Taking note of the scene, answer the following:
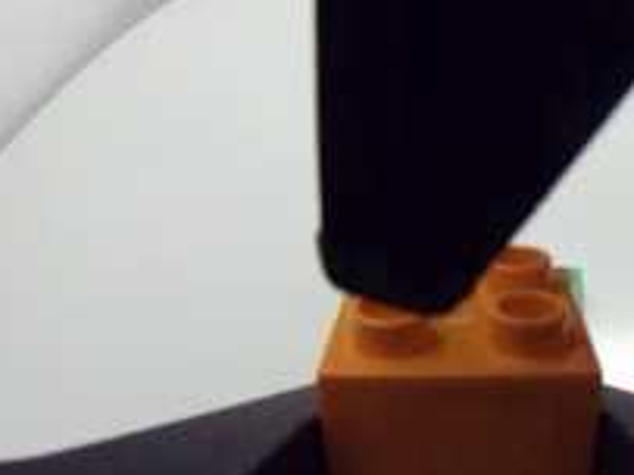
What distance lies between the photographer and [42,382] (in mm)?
435

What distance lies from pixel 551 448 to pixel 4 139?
76.9 centimetres

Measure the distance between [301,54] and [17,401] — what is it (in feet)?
1.213

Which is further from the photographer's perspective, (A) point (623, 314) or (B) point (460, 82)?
(A) point (623, 314)

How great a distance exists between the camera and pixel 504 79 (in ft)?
0.160

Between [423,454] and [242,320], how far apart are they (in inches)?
13.13

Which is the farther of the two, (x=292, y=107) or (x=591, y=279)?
(x=292, y=107)

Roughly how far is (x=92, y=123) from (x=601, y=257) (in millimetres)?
501

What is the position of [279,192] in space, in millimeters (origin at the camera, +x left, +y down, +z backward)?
(26, -30, -481)

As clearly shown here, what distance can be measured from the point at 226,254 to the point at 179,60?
310mm

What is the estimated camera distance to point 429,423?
0.080 meters

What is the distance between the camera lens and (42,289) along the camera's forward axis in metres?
0.506

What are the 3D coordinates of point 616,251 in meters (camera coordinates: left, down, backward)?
(-0.155, 0.008, -0.346)

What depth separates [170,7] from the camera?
2.673 feet

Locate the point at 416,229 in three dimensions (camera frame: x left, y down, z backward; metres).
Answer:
(-0.008, -0.001, -0.054)

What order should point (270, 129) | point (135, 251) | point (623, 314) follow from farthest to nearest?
point (270, 129) > point (135, 251) > point (623, 314)

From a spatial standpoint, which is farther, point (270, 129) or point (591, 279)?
point (270, 129)

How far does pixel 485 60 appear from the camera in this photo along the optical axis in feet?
0.159

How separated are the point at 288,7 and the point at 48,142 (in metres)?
0.278

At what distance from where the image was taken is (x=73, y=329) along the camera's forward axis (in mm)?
460

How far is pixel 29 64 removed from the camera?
744 mm

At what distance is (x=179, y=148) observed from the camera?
56.8 cm

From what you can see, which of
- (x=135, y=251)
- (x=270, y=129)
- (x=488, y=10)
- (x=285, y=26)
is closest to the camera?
(x=488, y=10)
